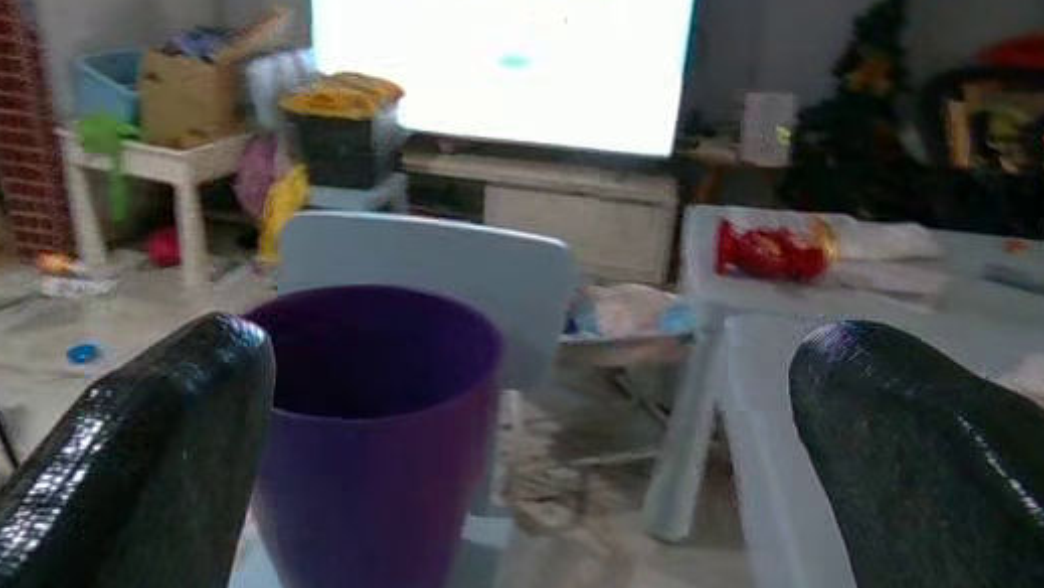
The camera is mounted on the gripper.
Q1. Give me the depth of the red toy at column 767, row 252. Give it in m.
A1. Around 1.28m.

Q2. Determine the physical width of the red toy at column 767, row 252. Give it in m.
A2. The red toy at column 767, row 252: about 0.08m.

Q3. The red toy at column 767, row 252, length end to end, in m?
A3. My estimate is 0.17m.

